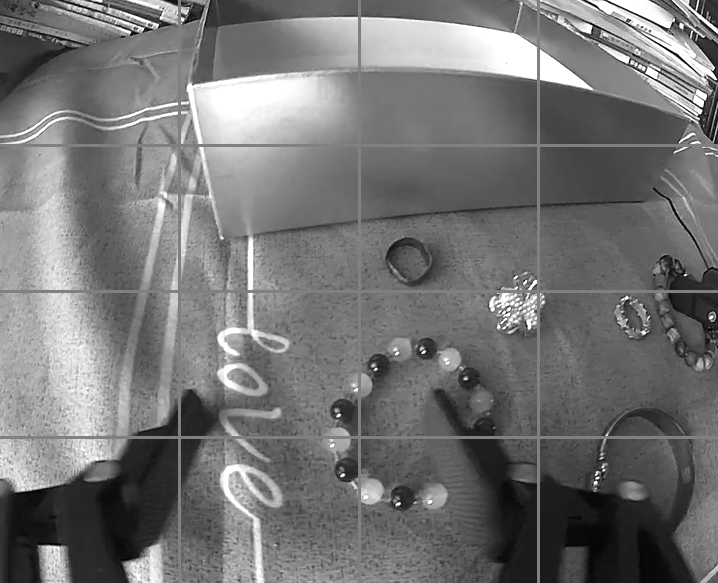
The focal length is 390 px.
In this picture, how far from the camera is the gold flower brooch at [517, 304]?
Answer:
~14.4 centimeters
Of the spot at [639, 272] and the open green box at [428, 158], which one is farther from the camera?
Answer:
the spot at [639, 272]
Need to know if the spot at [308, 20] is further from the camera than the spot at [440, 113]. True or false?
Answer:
true
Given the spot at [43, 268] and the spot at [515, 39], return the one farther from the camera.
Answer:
the spot at [515, 39]
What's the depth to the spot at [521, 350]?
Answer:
~14.7 centimeters
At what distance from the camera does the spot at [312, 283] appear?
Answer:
~15.5 centimeters
